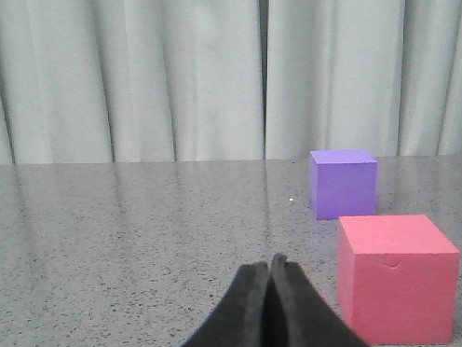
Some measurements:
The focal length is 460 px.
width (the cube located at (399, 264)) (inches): 2.9
